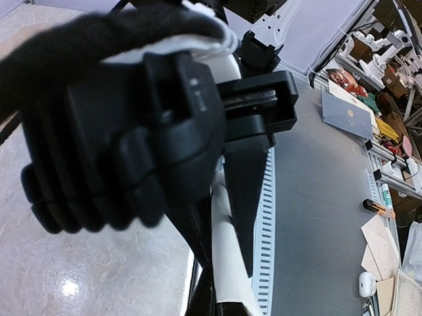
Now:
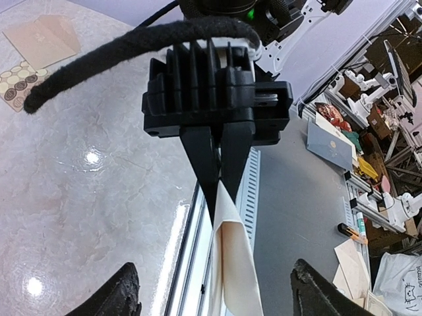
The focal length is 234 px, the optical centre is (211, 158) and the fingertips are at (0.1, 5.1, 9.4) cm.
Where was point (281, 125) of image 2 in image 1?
[286, 126]
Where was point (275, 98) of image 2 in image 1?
[274, 96]
